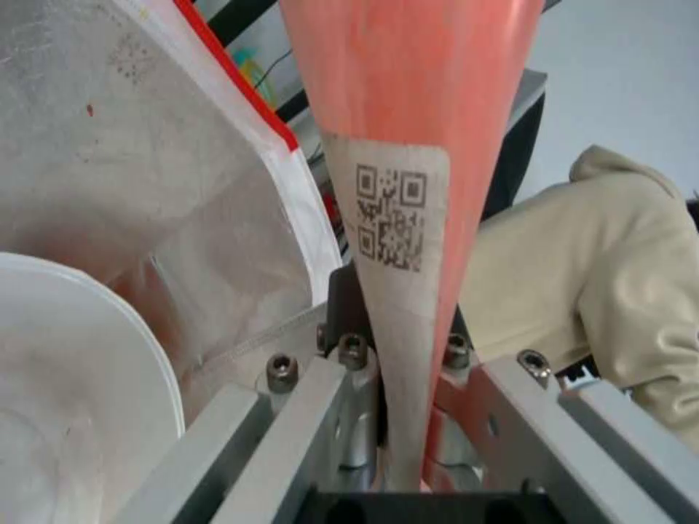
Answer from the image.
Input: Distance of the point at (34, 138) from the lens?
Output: 233mm
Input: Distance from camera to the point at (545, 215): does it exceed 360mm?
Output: yes
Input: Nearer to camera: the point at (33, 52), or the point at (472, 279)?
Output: the point at (33, 52)
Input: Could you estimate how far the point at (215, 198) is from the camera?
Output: 307mm
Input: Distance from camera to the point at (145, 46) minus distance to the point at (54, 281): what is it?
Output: -43mm
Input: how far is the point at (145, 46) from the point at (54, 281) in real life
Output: 150mm
